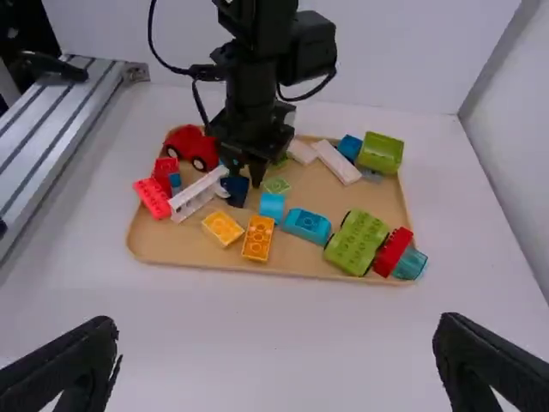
[request] Would a line sliding down from the top of the photo reach the yellow block at (220, 225) before the red car?
[reply] No
[request] In photo terms, if a rope tied to the red car is pulled rightwards, does the red car move away from the centre or toward the centre?
[reply] Toward the centre
